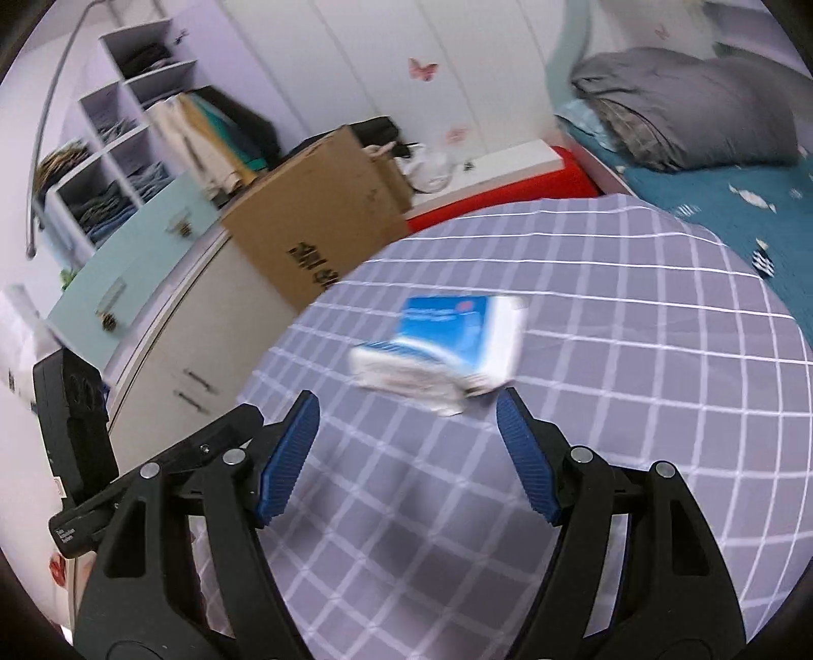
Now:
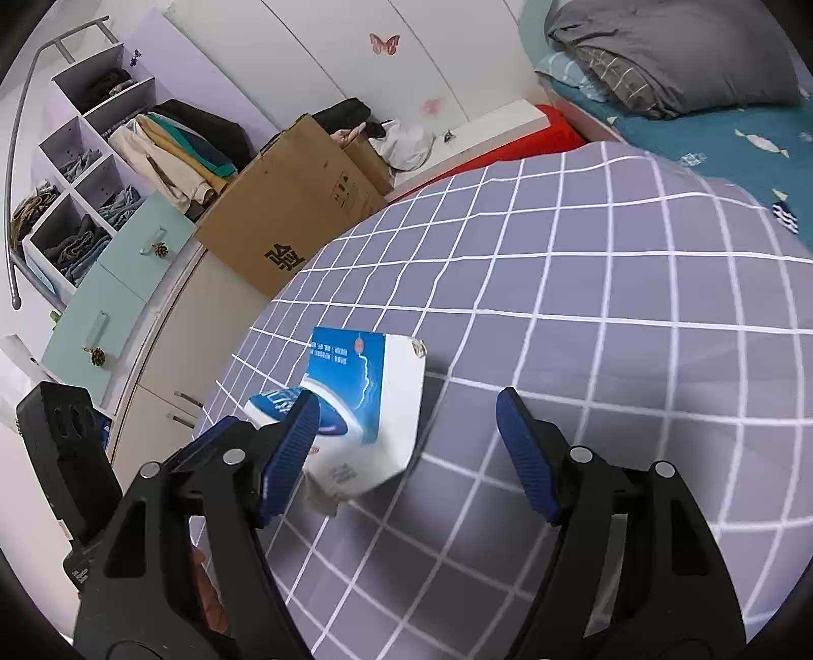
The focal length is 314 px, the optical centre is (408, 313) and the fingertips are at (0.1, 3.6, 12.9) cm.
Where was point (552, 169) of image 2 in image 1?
[567, 210]
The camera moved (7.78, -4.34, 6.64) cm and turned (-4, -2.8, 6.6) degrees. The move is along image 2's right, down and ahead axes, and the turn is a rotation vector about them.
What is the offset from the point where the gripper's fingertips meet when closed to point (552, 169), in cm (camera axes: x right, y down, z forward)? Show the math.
Same point in image 1: (567, 210)
Lens distortion: too large to triangulate
Depth ≈ 18.6 cm
Right of the camera ≈ 10.1 cm
Down from the camera ≈ -10.0 cm
From the fingertips = (right, down, depth) − fingertips = (10.1, -10.0, 18.6) − (0.1, 3.6, 12.9) = (10.0, -13.6, 5.7) cm
Would the fingertips close on that exact spot? no
